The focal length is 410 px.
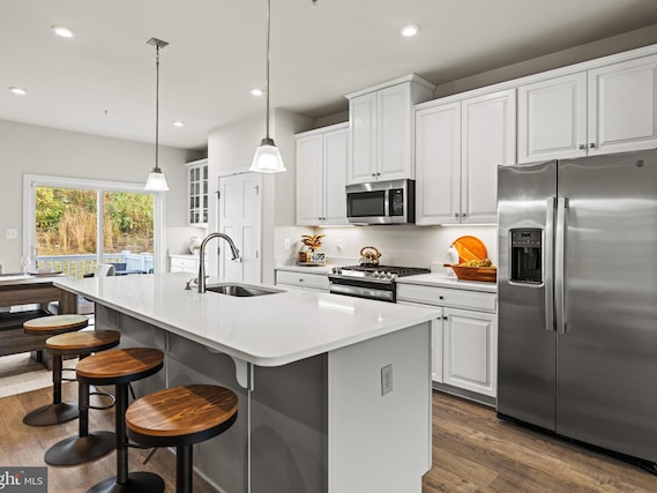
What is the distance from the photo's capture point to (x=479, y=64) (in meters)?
3.40

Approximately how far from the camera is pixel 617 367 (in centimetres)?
223

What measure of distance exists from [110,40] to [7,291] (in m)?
2.27

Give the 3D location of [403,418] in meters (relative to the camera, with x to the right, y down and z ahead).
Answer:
(0.33, 0.75, 1.79)

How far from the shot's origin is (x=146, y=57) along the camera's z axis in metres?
3.36

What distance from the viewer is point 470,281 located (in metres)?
3.20

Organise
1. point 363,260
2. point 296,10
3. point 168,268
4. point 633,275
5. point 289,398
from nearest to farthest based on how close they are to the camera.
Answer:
point 289,398, point 633,275, point 296,10, point 363,260, point 168,268

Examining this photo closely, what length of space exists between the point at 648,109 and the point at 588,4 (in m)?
0.74

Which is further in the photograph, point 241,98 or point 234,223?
point 234,223

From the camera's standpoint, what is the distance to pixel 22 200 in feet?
17.6

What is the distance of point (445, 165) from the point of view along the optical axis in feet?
11.3

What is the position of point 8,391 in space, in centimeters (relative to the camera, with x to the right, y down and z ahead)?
(-257, 117, 335)

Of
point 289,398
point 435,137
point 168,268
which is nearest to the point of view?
point 289,398

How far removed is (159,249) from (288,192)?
310cm

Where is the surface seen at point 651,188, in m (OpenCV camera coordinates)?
(1.69, -0.30, 2.11)

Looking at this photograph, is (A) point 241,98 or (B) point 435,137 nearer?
(B) point 435,137

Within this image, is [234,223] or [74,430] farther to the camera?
[234,223]

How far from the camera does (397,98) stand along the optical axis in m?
3.72

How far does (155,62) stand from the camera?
3.46 m

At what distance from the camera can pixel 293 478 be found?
5.33 ft

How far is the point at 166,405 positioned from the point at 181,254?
5718 mm

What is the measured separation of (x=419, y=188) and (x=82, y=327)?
284cm

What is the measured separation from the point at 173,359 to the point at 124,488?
2.07 feet
